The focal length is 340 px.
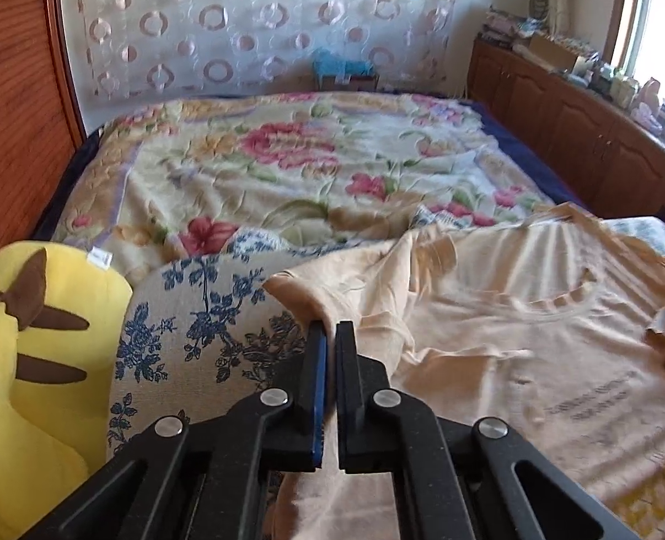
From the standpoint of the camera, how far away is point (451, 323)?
0.659 ft

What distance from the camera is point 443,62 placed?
5.447 ft

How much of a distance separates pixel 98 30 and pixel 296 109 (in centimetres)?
125.3

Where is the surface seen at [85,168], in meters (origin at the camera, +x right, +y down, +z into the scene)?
(-0.649, -0.254, 0.690)

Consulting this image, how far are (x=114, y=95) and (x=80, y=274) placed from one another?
1652 millimetres

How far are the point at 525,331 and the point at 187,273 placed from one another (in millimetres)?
230

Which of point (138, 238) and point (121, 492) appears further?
point (138, 238)

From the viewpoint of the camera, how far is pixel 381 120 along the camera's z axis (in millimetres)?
995

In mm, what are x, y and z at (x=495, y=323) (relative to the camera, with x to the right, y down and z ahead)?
(105, 36, 200)

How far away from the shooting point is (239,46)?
138.4 cm

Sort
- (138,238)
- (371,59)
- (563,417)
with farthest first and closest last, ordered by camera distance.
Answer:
(371,59)
(138,238)
(563,417)

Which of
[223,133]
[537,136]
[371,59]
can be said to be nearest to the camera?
[223,133]

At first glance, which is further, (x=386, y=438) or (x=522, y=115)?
(x=522, y=115)

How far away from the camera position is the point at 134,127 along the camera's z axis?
0.83m

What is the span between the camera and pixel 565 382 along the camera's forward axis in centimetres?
17.2

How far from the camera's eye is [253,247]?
20.86 inches

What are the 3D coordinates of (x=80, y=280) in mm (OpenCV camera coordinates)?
(-273, 16, 296)

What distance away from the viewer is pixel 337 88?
1.49 meters

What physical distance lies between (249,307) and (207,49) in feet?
5.56

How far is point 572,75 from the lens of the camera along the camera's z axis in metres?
1.12

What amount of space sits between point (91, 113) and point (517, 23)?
2.40 meters

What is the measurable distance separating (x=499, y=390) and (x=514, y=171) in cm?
90.8

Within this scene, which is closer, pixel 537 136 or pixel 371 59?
pixel 537 136
